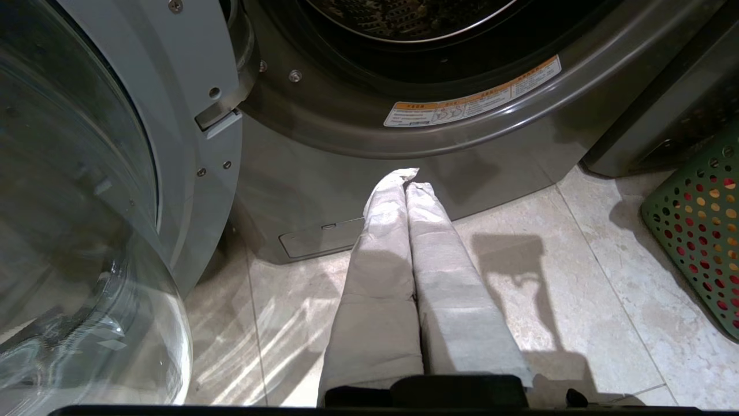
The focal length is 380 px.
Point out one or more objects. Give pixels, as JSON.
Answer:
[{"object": "open glass door", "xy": [86, 231]}]

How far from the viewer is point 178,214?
0.285m

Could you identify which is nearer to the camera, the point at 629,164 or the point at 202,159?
the point at 202,159

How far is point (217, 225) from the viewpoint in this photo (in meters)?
0.335

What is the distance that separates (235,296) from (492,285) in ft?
1.643

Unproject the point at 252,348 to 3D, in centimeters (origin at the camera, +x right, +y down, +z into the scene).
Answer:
(-21.3, 24.1, 67.9)

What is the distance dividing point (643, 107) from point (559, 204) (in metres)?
0.243

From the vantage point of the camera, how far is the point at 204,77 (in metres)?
0.237

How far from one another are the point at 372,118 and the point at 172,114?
276 millimetres

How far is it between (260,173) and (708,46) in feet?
2.172

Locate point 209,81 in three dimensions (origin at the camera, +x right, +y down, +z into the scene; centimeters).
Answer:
(-10.4, -8.7, 24.1)

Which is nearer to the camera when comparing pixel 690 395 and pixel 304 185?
pixel 304 185

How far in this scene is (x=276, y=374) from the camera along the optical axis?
0.660m

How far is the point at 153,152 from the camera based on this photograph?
0.239 m

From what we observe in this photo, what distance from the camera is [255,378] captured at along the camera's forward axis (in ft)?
2.155

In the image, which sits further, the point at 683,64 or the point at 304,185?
the point at 683,64

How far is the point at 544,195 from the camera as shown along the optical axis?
83.0cm

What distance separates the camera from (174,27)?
8.10 inches
